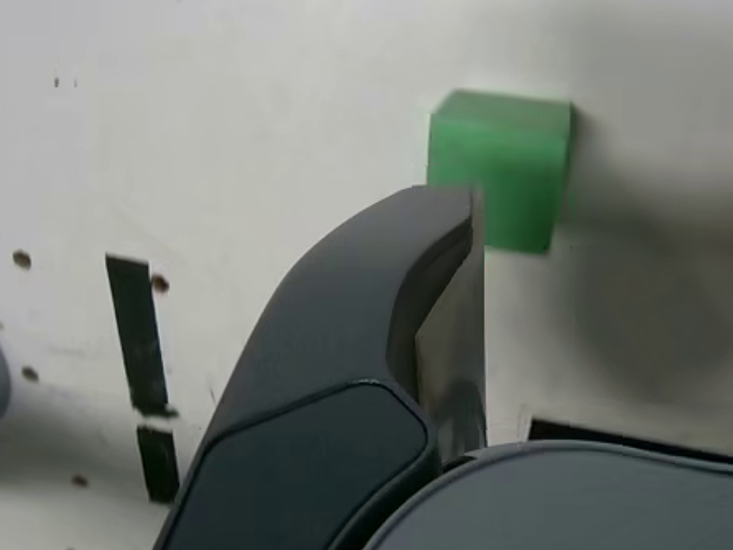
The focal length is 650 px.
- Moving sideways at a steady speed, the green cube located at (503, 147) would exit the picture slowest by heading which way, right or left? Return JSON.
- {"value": "left"}
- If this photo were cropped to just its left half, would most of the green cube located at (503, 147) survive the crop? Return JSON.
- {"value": "no"}
